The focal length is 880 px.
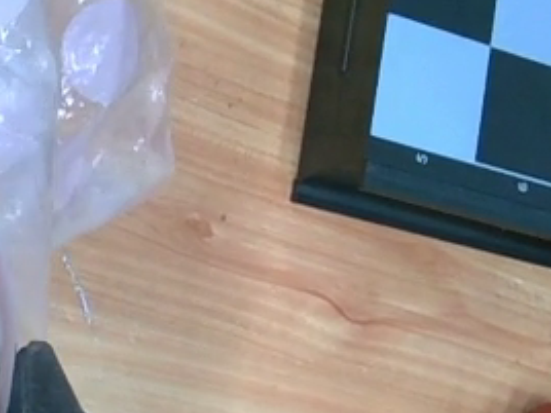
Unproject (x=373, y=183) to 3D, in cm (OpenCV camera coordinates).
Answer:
(2.5, -0.6, 25.8)

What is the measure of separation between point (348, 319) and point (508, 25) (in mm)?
100

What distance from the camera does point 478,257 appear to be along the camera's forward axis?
1.057 feet

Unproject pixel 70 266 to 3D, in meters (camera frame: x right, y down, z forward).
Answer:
(-0.059, 0.017, 0.250)

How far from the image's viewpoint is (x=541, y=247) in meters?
0.326

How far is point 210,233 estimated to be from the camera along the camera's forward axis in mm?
274

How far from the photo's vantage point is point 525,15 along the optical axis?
29.1 centimetres

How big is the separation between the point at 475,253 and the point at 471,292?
0.013 m

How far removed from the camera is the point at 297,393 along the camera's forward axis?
28.3 cm

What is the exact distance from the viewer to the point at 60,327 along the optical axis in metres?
0.247

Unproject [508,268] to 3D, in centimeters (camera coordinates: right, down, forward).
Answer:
(7.6, 2.2, 32.8)

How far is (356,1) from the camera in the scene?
28.2 cm

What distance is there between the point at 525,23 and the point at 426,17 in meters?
0.035

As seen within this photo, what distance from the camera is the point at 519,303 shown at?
328 millimetres

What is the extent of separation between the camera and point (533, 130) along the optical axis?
0.288 m

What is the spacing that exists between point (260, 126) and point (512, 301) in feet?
0.359

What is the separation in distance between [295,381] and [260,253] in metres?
0.041
